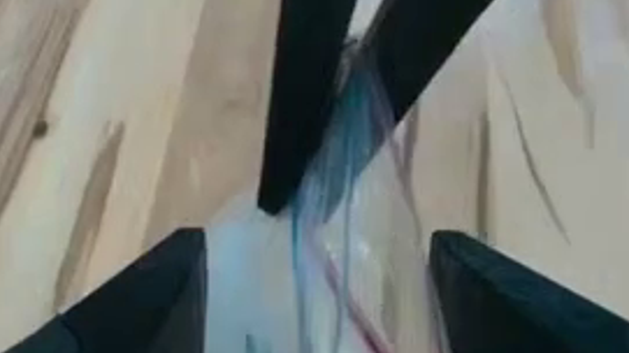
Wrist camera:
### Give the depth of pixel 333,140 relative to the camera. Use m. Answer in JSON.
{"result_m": 0.112}

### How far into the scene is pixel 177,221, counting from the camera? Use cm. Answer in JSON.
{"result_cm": 27.4}

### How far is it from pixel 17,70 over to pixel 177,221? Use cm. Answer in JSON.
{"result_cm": 9.8}

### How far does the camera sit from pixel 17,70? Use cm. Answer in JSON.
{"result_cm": 30.1}

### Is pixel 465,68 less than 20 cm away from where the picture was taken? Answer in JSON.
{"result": false}

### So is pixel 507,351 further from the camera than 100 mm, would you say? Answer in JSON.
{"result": false}

